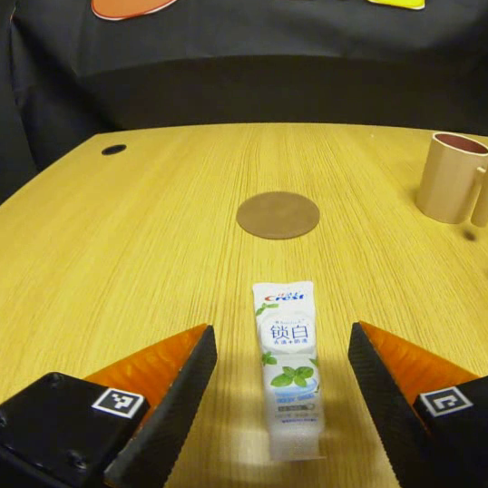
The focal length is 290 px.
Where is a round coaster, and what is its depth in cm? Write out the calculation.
Pixel: (278, 216)
Edge pixels: (236, 215), (319, 215)
Size in pixels = 319 - 236 = 83 px
Actual size ≈ 9.0 cm
Depth = focal length × actual size / size in pixels = 290 × 9.0 / 83 = 31.4 cm
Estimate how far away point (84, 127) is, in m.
0.557
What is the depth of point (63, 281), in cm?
21.1
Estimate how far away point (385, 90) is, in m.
0.556
